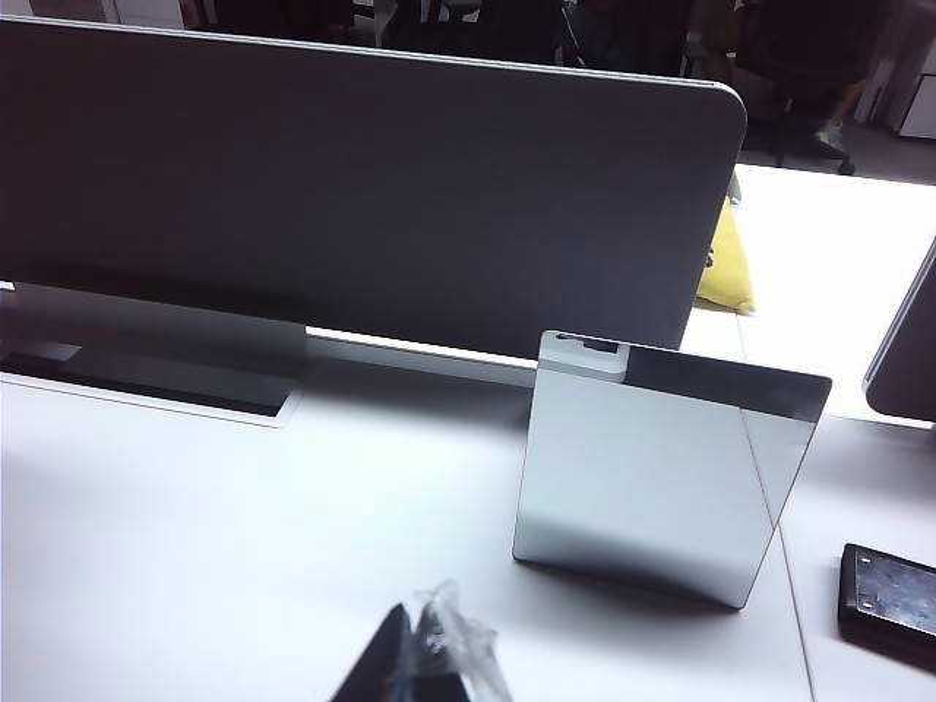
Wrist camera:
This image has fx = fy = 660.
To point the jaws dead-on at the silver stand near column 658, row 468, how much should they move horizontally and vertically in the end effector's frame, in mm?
141 to the right, then 262 down
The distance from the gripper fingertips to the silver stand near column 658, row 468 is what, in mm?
442
